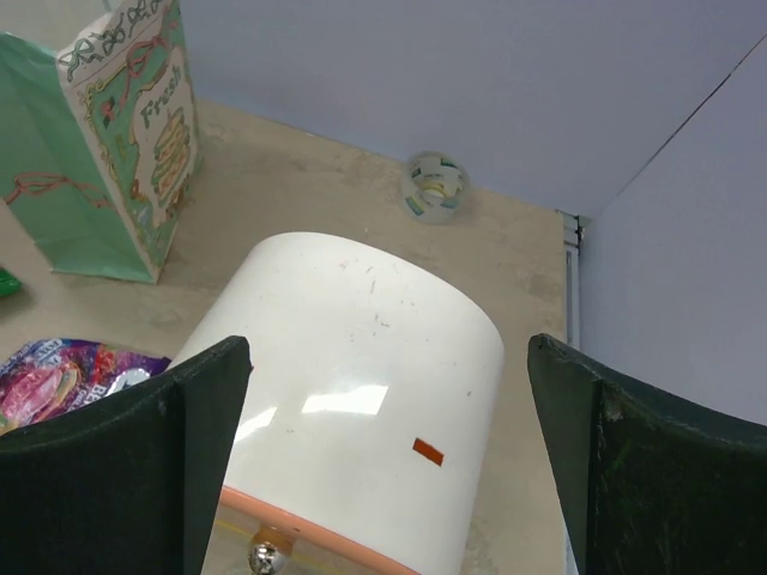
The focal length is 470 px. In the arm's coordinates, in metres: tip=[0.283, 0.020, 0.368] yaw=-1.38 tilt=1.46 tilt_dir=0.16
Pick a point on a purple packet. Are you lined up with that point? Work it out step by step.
Purple packet: pixel (52, 377)
Where the gripper would land, going straight down: (346, 435)
Error right in the picture ≈ -0.243 m
Error up in the picture ≈ 0.092 m
Picture right, in the arm's axes = (cos(yaw), sin(yaw)) = (cos(-1.38), sin(-1.38)) = (0.190, -0.982)
Picture up, in the arm's axes = (-sin(yaw), cos(yaw)) = (0.982, 0.190)
Move = error right * picture right + error up * picture up = -0.243 * (0.190, -0.982) + 0.092 * (0.982, 0.190) = (0.044, 0.256) m
New position = tip + move = (0.283, 0.020) + (0.044, 0.256) = (0.327, 0.276) m
Distance to move = sqrt(0.044^2 + 0.256^2) = 0.260 m
Lined up (within 0.02 m)? 0.260 >= 0.02, so no
